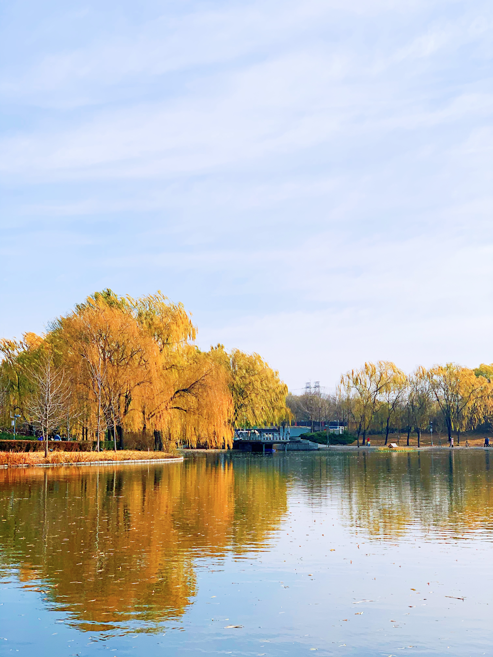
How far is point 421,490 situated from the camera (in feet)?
76.2

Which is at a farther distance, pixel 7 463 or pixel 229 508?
pixel 7 463

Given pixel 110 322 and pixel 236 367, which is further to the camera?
pixel 236 367

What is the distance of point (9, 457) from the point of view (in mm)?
33781

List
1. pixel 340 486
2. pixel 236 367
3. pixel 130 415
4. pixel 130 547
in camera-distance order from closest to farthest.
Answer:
pixel 130 547, pixel 340 486, pixel 130 415, pixel 236 367

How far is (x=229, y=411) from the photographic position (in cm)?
4812

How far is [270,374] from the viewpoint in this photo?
7562 cm

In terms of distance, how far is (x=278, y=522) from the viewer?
613 inches

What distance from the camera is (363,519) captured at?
16.0 metres

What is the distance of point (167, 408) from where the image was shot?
144 ft

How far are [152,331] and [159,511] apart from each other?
3146 centimetres

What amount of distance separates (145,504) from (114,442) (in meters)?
24.7

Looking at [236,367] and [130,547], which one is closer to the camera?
[130,547]

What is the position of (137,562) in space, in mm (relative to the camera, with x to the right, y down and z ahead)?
(-1817, 3889, 11000)

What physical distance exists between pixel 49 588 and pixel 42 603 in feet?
2.41

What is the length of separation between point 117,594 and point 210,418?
121 ft

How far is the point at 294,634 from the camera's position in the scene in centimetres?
755

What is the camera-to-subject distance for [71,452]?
3700 centimetres

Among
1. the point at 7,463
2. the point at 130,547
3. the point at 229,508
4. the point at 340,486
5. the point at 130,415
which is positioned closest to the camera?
the point at 130,547

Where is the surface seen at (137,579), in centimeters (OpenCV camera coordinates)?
(-161, 372, 978)

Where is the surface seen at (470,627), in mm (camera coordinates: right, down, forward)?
(2629, 3513, 7773)

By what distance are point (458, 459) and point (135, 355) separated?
25.9 m

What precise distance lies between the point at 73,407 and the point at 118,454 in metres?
4.52
